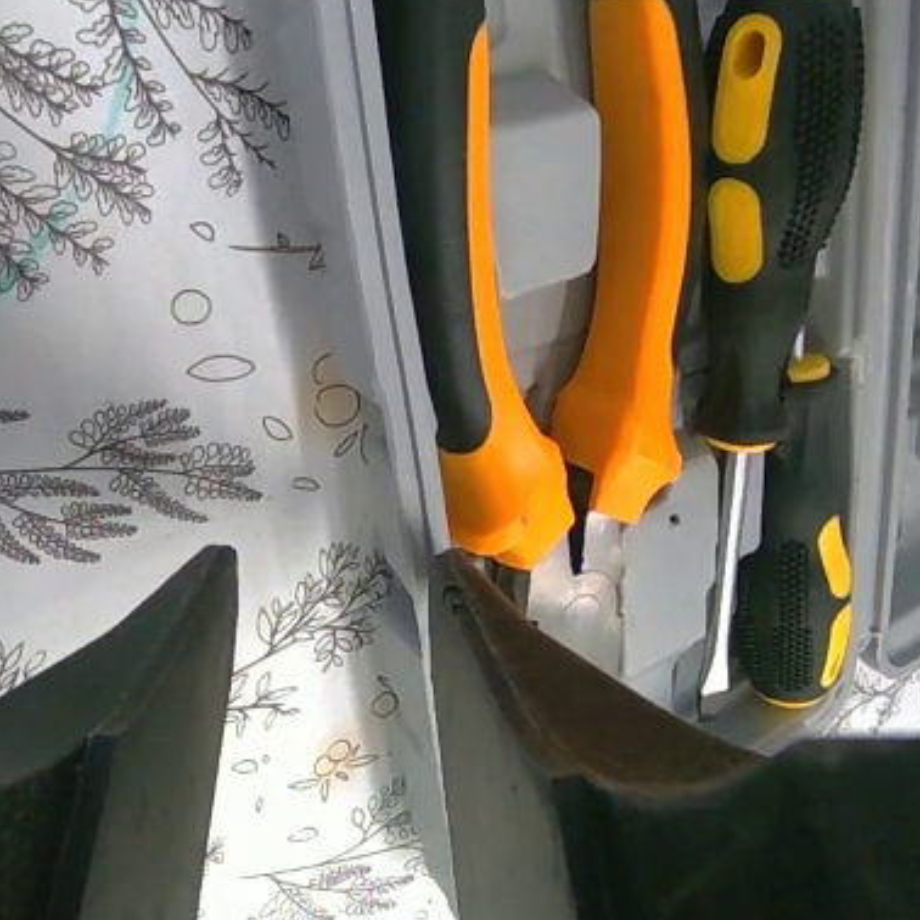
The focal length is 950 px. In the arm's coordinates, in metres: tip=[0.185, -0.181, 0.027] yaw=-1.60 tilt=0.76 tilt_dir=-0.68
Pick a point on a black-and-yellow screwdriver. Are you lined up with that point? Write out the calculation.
Black-and-yellow screwdriver: pixel (787, 47)
Where the gripper would land, going straight down: (273, 525)
Offset right in the image ~ 0.075 m
Offset up in the image ~ 0.079 m
Image right, in the arm's axes = (cos(yaw), sin(yaw)) = (cos(-1.60), sin(-1.60)) = (-0.029, -1.000)
Image up, in the arm's axes = (-sin(yaw), cos(yaw)) = (1.000, -0.029)
Move = offset right * image right + offset up * image up = 0.075 * (-0.029, -1.000) + 0.079 * (1.000, -0.029) = (0.077, -0.077) m
Goal = tip + move = (0.185, -0.181) + (0.077, -0.077) = (0.262, -0.258) m
Length of the move = sqrt(0.077**2 + (-0.077)**2) = 0.109 m
Lined up (within 0.02 m)? 0.109 >= 0.02, so no
